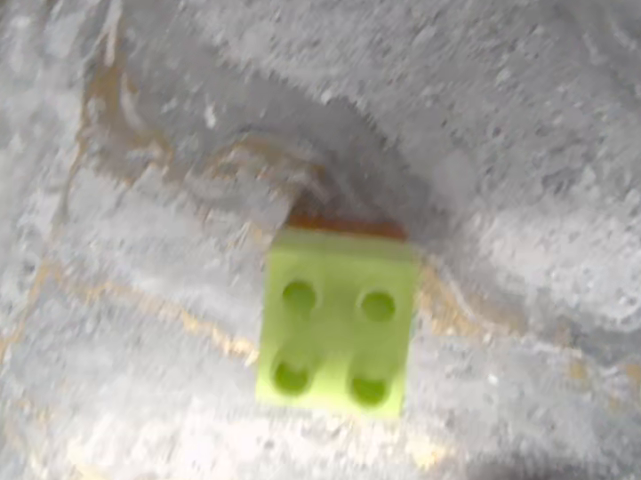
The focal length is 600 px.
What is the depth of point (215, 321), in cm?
16.6
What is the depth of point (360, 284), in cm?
12.2
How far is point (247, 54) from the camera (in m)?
0.16
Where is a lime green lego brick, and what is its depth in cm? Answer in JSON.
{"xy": [339, 280], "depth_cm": 12.3}
